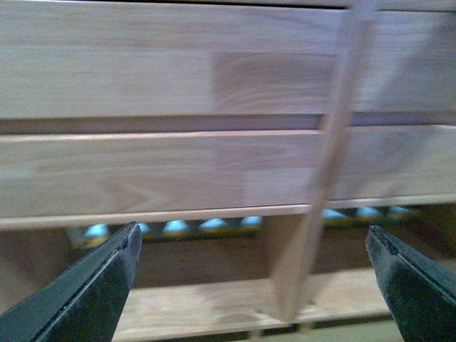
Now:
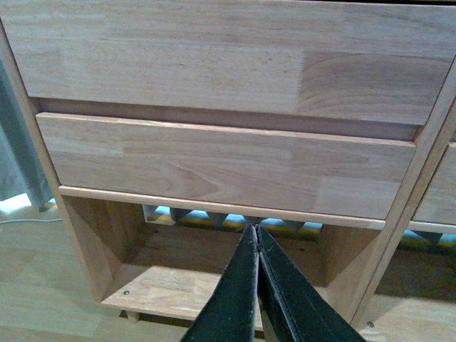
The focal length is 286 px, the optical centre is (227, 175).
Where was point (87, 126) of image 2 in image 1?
out of view
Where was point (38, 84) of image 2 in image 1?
out of view
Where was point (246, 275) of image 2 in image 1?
on the gripper
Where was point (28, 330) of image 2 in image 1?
out of view
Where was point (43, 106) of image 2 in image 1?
out of view
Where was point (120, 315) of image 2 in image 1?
out of view
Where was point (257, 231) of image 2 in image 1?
on the gripper
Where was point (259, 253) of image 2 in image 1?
on the gripper
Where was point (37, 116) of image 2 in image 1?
out of view
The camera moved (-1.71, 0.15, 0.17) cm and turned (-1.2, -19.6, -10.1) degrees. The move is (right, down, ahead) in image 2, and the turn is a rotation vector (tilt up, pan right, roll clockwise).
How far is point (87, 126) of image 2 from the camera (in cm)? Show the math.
Same point in image 1: out of view, so can't triangulate
Depth ≈ 42.6 cm
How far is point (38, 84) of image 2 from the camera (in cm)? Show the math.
Same point in image 1: out of view, so can't triangulate
Depth ≈ 40.2 cm
